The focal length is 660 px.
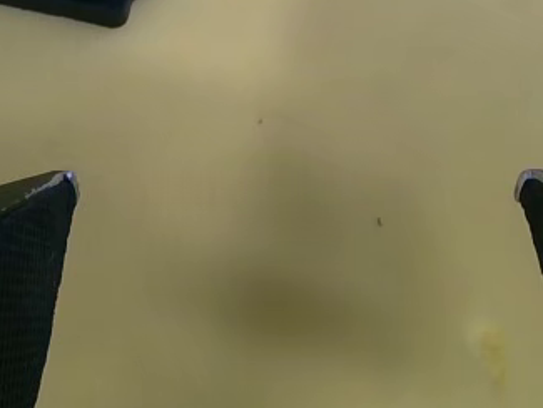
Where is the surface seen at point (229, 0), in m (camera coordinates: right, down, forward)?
(-0.013, -0.063, 0.200)

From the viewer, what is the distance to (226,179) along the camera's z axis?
0.17 meters

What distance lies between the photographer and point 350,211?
171 mm

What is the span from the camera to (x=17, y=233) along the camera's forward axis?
3.04 inches

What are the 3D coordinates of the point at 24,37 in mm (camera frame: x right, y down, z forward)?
(-71, -48, 182)

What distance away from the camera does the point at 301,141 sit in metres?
0.18

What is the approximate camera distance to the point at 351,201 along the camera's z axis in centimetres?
17.3

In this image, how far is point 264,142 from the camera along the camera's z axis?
0.584ft

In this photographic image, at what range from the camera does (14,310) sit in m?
0.08

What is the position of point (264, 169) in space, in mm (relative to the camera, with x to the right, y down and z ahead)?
(-2, -9, 174)

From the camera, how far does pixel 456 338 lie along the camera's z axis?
15.6 centimetres

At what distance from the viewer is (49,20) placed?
0.607ft
